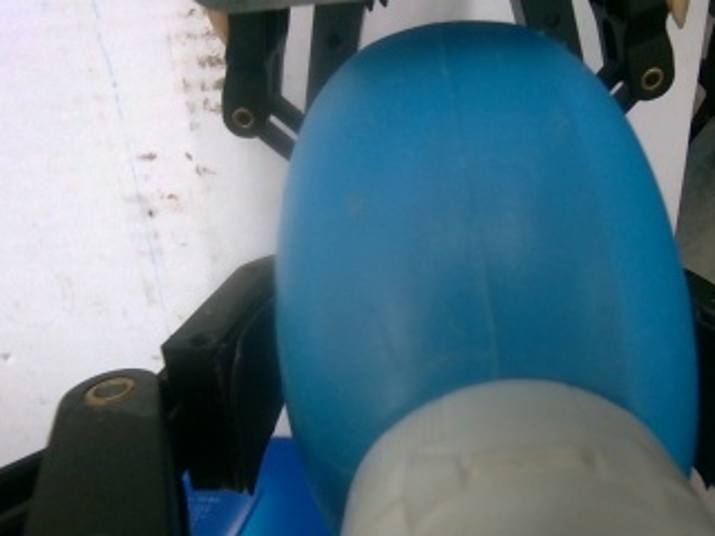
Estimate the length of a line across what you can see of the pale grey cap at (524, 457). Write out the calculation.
Actual span ≈ 3.5 cm
Opposite edges: (365, 457), (669, 457)
Span in pixels = 669 - 365 = 304 px
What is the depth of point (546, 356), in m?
0.06
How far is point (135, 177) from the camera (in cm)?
27.0
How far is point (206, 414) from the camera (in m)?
0.07
